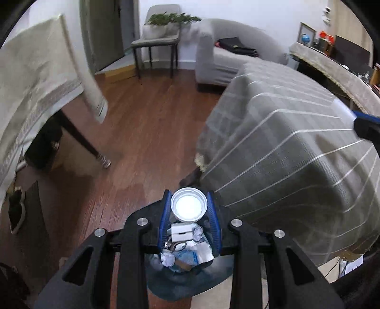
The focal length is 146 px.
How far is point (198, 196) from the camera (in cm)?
11.2
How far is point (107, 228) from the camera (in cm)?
49.7
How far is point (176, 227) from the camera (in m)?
0.477
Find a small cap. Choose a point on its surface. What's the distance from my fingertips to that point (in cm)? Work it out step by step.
Where the fingertips would meet: at (188, 195), depth ≈ 13.1 cm
Small cap: at (189, 207), depth ≈ 11.0 cm
Forward = object depth - fingertip depth = 11.0 - 13.1 = -2.1 cm
Right of the fingertips ≈ 0.0 cm
Down from the fingertips ≈ 0.4 cm
Distance = √(forward² + right² + down²) = √((-2.1)² + 0.0² + 0.4²) = 2.1 cm
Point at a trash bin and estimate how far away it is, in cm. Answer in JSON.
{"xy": [185, 280], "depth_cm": 37.9}
